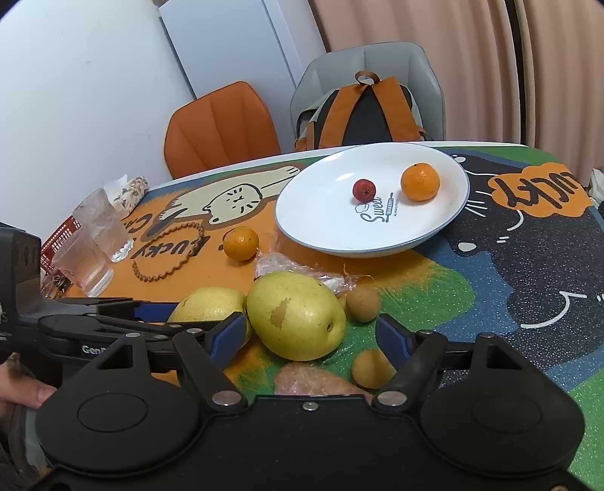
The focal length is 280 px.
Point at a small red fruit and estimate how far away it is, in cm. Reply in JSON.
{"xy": [364, 190], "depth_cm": 30.9}
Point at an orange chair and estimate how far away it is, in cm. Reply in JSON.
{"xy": [219, 128], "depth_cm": 106.4}
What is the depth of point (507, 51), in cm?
84.6
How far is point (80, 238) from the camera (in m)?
0.338
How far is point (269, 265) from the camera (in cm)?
27.0
